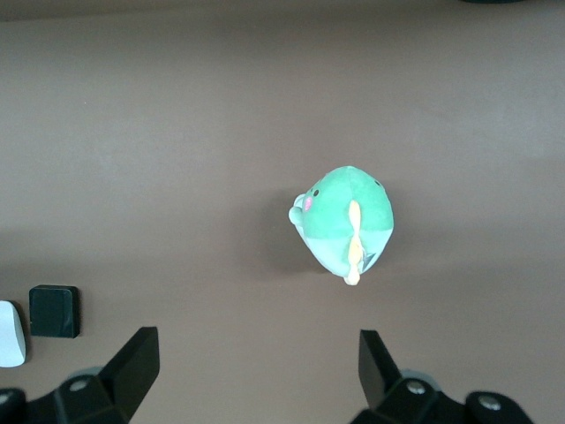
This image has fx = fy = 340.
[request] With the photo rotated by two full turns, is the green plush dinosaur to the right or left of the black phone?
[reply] Right
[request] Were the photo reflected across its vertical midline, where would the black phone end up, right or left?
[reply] Right
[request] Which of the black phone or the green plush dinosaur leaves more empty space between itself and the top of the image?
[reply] The black phone
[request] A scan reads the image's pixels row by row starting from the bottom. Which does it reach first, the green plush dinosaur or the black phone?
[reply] The black phone
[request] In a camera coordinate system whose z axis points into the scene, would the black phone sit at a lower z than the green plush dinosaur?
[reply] No
